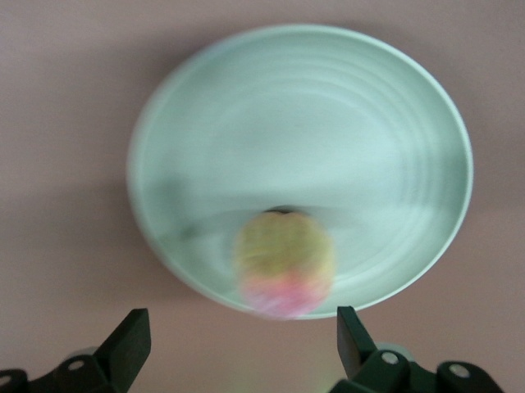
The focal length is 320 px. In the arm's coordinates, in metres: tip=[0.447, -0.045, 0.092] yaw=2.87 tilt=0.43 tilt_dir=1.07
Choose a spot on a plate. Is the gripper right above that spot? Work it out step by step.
Plate: at (314, 119)
Spot straight below the gripper: (258, 229)
Error right in the image ≈ 0.037 m
Error up in the image ≈ 0.073 m
Image right, in the arm's axes = (cos(yaw), sin(yaw)) = (cos(2.87), sin(2.87)) = (-0.963, 0.268)
Image up, in the arm's axes = (-sin(yaw), cos(yaw)) = (-0.268, -0.963)
Move = error right × image right + error up × image up = 0.037 × (-0.963, 0.268) + 0.073 × (-0.268, -0.963) = (-0.055, -0.060) m
New position = tip + move = (0.447, -0.045) + (-0.055, -0.060) = (0.392, -0.105) m
Length of the move = √((-0.055)² + (-0.060)²) = 0.081 m
Lined up (within 0.02 m)? 0.081 ≥ 0.02, so no
